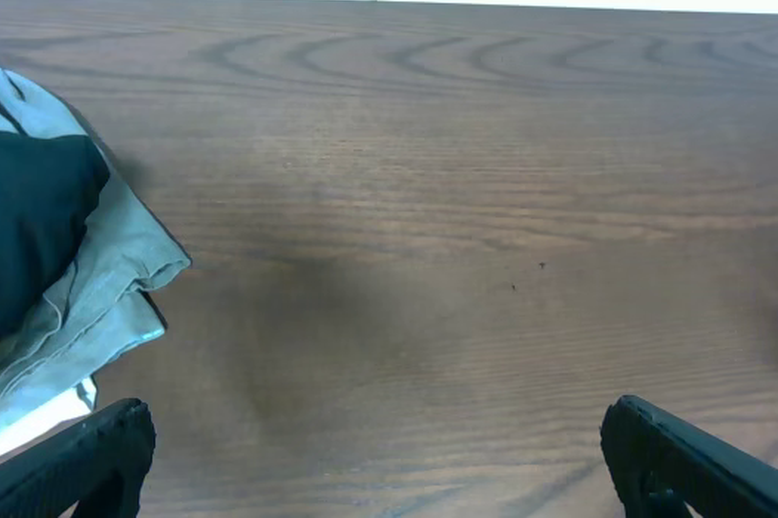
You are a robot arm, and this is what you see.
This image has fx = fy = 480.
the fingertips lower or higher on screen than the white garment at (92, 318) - Lower
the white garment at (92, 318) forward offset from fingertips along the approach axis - 20.0 centimeters
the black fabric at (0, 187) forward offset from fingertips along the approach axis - 18.2 centimeters
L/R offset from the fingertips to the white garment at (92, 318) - 19.5 centimeters to the left
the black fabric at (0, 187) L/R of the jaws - Left
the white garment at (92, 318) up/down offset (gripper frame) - 11.1 centimeters down
